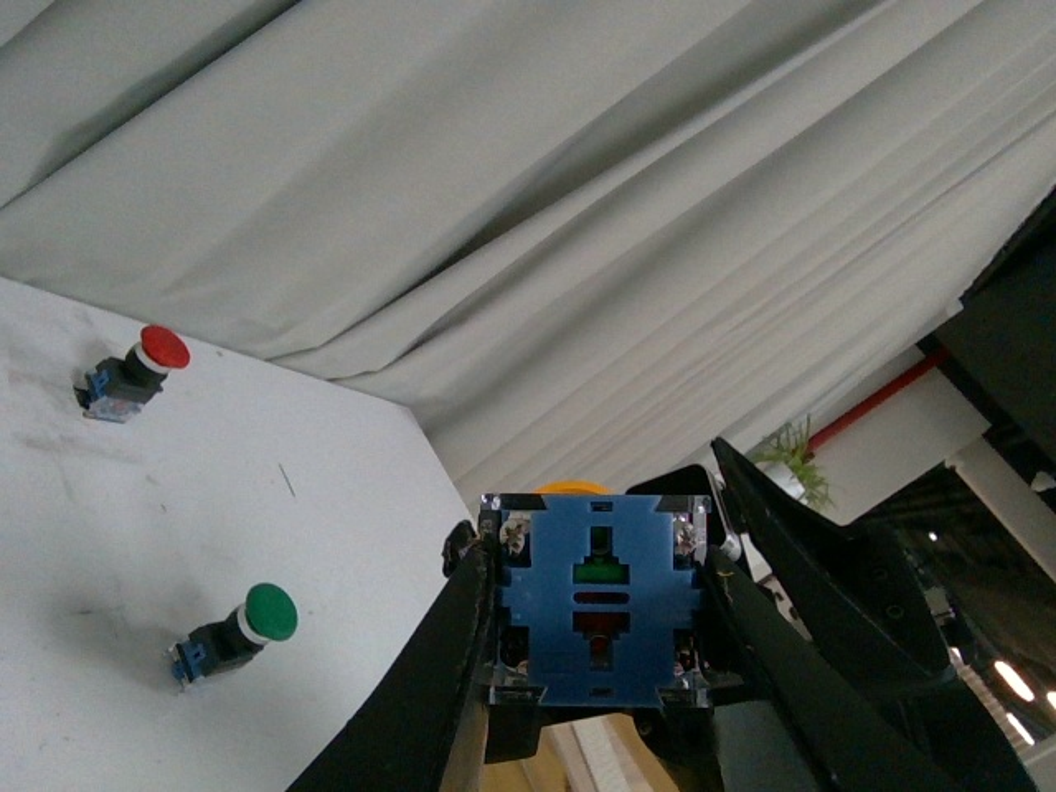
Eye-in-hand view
the cap seen at [269, 606]_width: 3cm.
